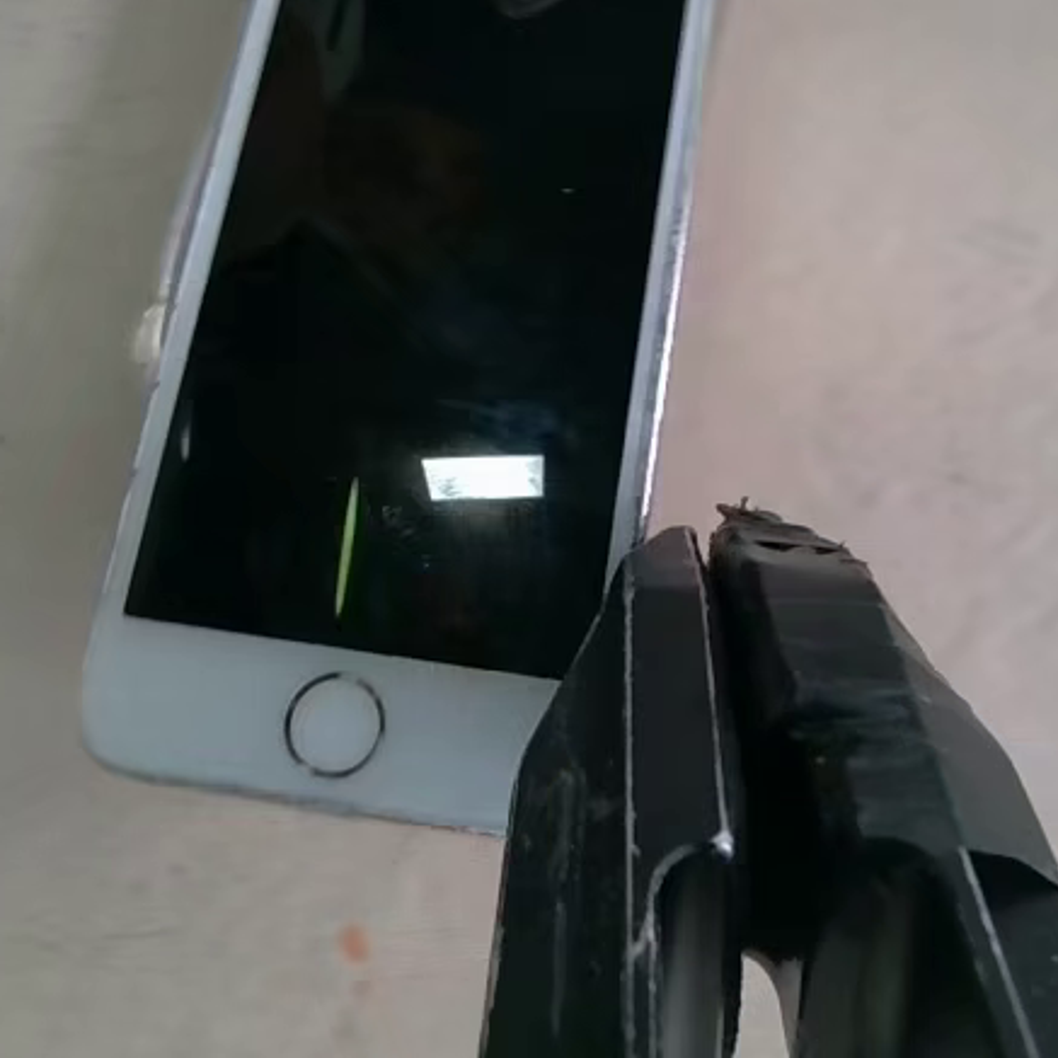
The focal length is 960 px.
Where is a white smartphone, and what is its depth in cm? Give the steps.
Pixel: (386, 507)
Edges: (174, 280), (661, 386)
Apparent size = √((661 - 174)² + (386 - 280)²) = 498 px
Actual size ≈ 5.4 cm
Depth = focal length × actual size / apparent size = 960 × 5.4 / 498 = 10.4 cm
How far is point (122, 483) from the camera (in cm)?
11.2
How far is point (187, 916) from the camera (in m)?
0.104
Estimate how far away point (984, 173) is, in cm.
11.9
